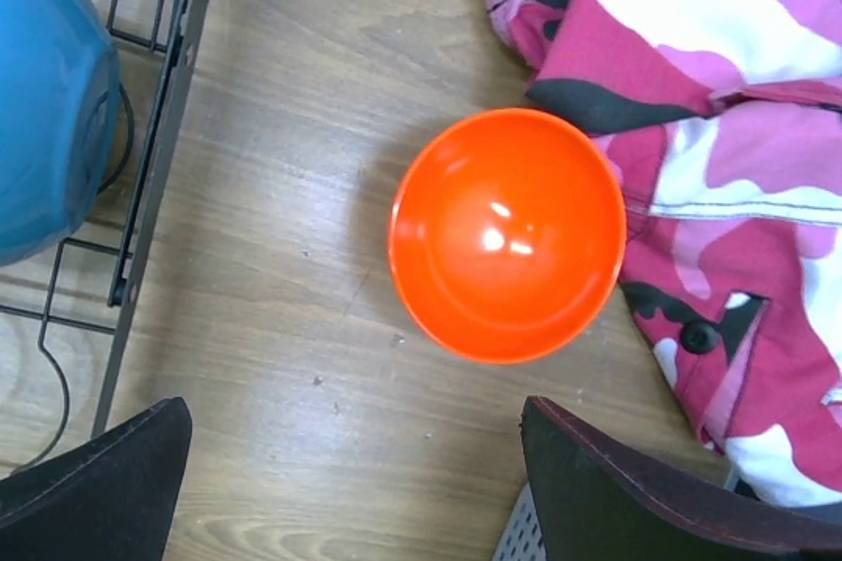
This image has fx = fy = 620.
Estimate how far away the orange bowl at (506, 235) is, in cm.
27.1
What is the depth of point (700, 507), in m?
0.08
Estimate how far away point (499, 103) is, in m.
0.32
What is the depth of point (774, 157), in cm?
26.2
